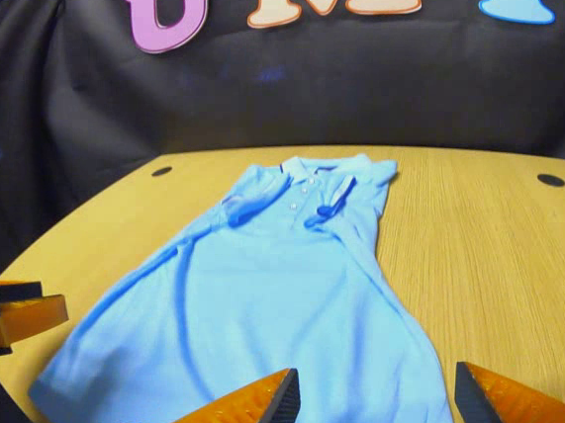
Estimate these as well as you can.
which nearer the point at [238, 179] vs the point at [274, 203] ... The point at [274, 203]
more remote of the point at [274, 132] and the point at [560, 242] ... The point at [274, 132]
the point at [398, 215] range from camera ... 15.2 in
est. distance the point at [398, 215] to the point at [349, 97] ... 13.8 in
